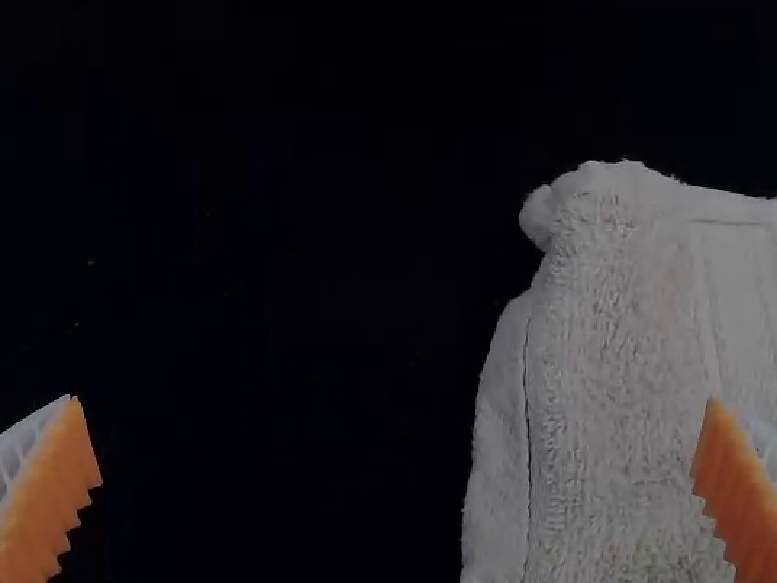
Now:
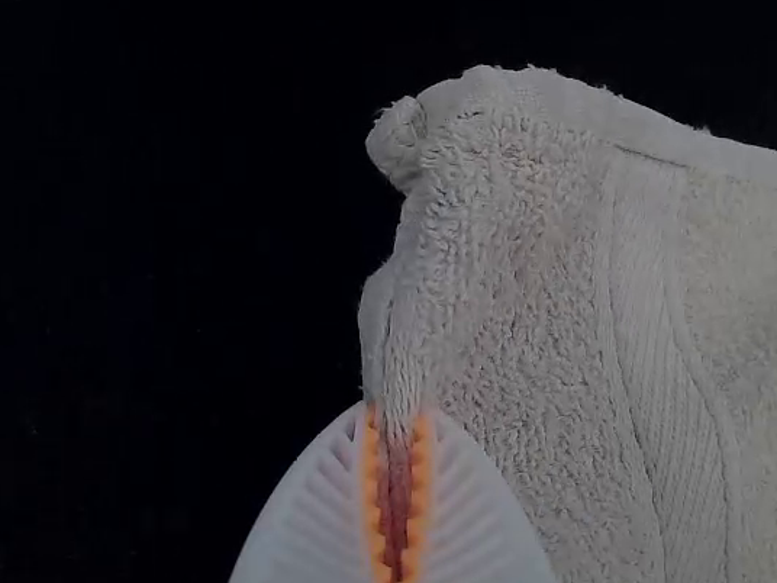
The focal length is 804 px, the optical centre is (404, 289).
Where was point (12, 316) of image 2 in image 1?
[169, 206]
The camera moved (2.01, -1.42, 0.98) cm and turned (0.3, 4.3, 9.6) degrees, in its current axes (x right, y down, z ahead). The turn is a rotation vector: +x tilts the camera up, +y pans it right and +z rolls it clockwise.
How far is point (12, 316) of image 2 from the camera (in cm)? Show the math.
Match in image 1: (169, 206)
Lens distortion: too large to triangulate
Depth by eye ≈ 16.3 cm
